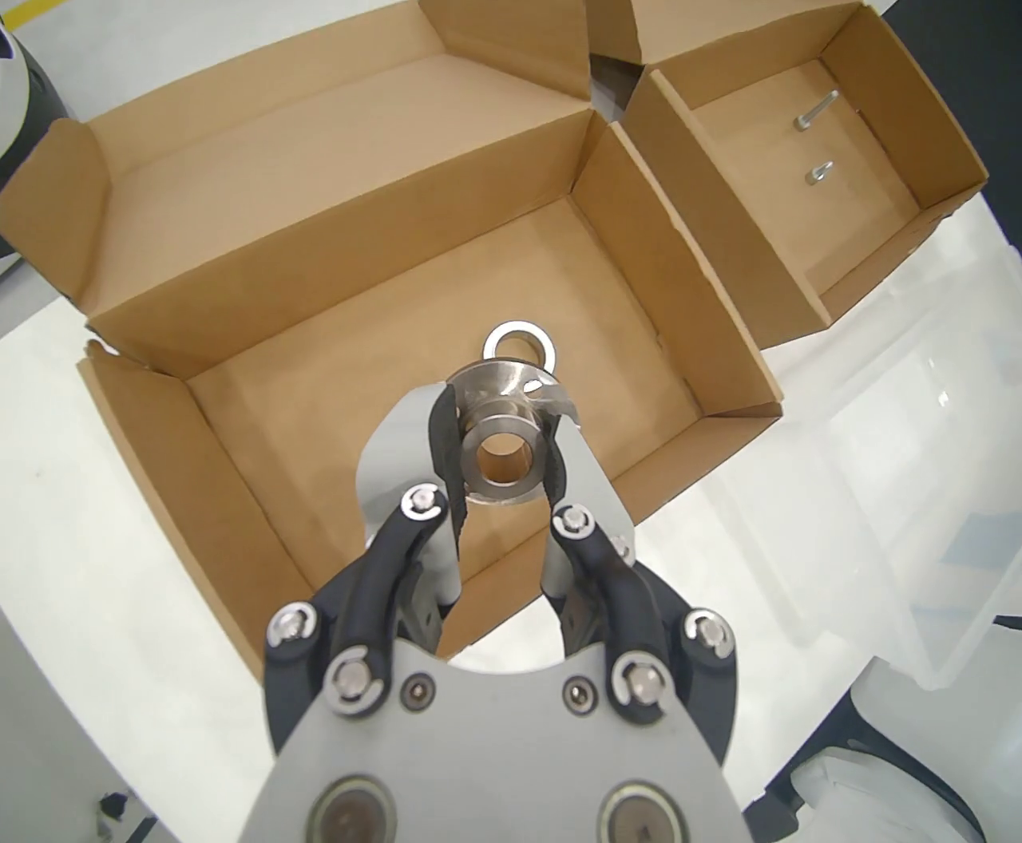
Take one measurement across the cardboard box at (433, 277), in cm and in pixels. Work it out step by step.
Actual size ≈ 32.0 cm
Opposite edges: (116, 440), (647, 168)
Size in the image = sqrt((647 - 116)^2 + (440 - 168)^2) = 597 px
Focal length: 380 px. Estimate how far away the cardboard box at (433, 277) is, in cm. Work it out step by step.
Depth = focal length * actual size / size in the image = 380 * 32.0 / 597 = 20.4 cm
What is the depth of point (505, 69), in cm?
27.6
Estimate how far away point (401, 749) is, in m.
0.051
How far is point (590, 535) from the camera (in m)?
0.086
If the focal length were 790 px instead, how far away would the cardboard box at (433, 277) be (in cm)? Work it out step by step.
Depth = focal length * actual size / size in the image = 790 * 32.0 / 597 = 42.3 cm
